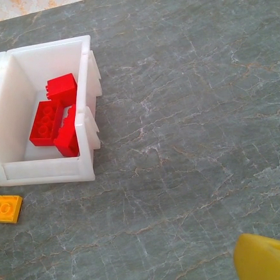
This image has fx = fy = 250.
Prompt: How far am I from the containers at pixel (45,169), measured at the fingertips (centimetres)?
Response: 20.0

